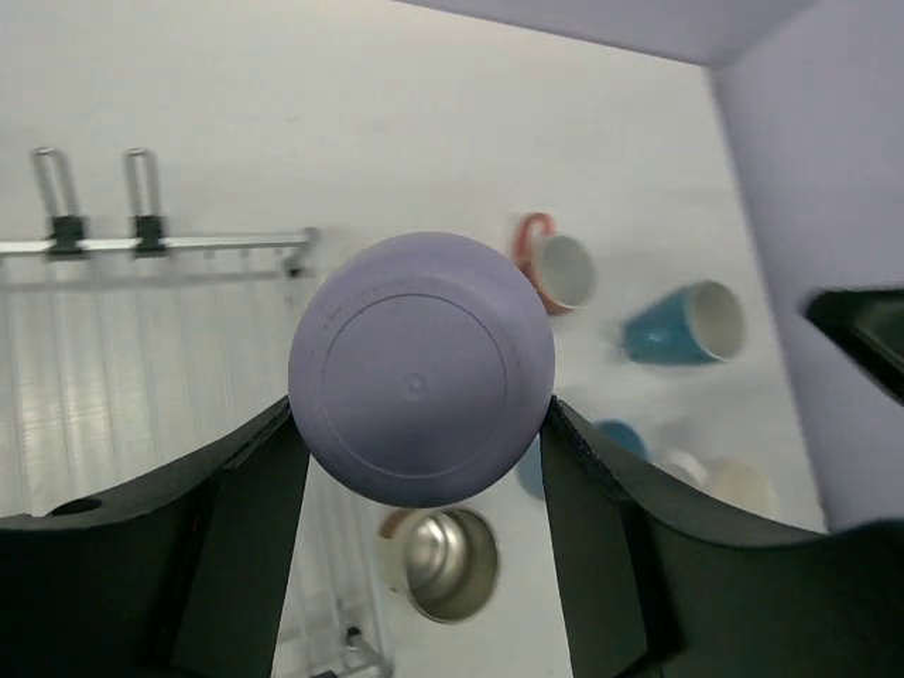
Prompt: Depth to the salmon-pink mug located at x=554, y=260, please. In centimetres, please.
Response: Depth: 50.5 centimetres.

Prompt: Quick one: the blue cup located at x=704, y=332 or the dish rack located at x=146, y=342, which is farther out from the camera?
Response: The more distant is the blue cup.

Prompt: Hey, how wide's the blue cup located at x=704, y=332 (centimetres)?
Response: Probably around 7.5 centimetres.

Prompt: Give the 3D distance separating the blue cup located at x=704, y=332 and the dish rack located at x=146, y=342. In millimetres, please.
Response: I get 508 millimetres.

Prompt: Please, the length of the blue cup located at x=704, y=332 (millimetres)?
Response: I'd say 116 millimetres.

